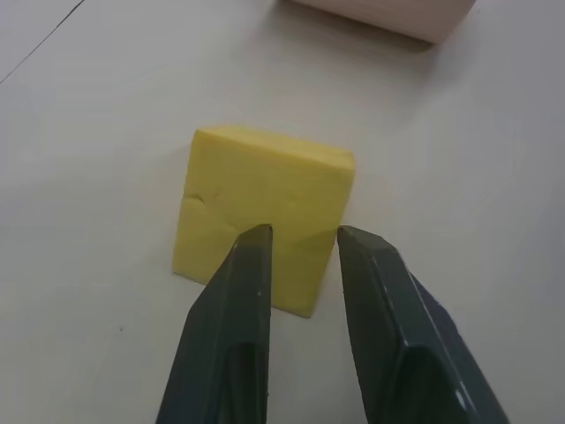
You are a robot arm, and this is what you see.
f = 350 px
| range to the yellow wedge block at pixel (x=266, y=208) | 10.0 centimeters |
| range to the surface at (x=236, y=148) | 9.9 centimeters |
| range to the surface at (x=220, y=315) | 6.3 centimeters |
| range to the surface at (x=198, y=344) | 6.0 centimeters |
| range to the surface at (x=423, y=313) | 6.2 centimeters |
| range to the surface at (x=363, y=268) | 7.4 centimeters |
